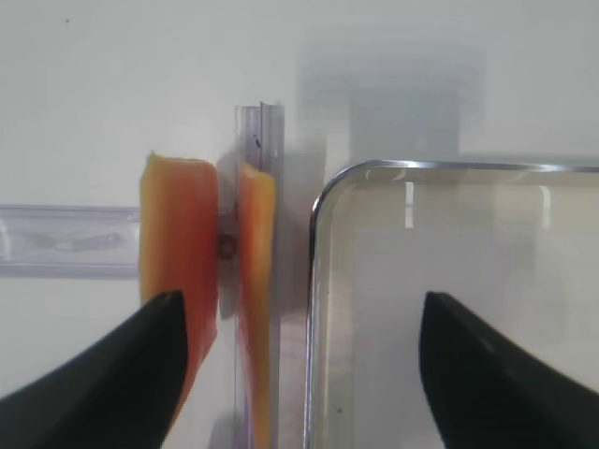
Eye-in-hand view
[request] I'm trying to figure out if the spot at (211, 136) or the spot at (474, 375) is closer to the camera. Which?
[reply] spot at (474, 375)
[request] I'm trying to figure out if the spot at (373, 337) or the spot at (45, 392) is closer to the camera. Which?
[reply] spot at (45, 392)
[request] How far does the camera sit from the spot at (374, 185) in millimeters? Number only.
[reply] 222
[request] i need the depth for the spot at (302, 94)
Report lengths in millimeters. Number only.
[reply] 214
[request] What's the distance from my viewpoint to the spot at (49, 154) in millimeters? Number only.
[reply] 220
[request] dist the spot at (373, 337) to the spot at (302, 94) in millimeters? Number only.
[reply] 125
